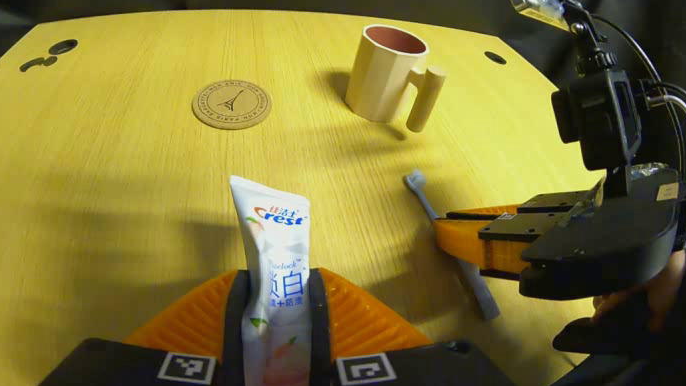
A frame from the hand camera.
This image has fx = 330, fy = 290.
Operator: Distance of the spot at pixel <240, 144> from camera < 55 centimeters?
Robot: yes
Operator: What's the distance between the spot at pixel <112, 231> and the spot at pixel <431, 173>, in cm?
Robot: roughly 30.9 centimeters
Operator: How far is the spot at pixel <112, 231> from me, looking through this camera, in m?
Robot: Around 0.209 meters.
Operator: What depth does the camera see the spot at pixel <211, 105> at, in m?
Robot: It's about 0.313 meters away.
